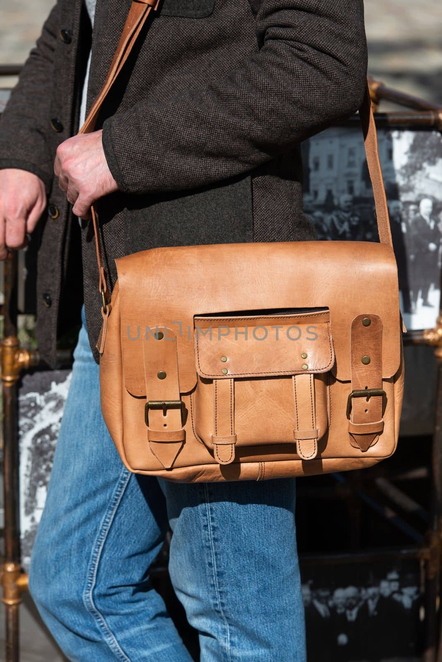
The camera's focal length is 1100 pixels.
Find the distance between the front pocket of bag at pixel [263, 378] and the camera. Answer in a sentence. Looking through the camera, the front pocket of bag at pixel [263, 378] is about 1.30 m away.
At what distance from the camera does the bag body at pixel [253, 360] appear? Answer in a sentence. The picture puts the bag body at pixel [253, 360] at a depth of 1.29 m.
Depth of the bag flap at pixel [255, 289] from the viewer? Answer in a sentence. The bag flap at pixel [255, 289] has a depth from the camera of 1.30 m.
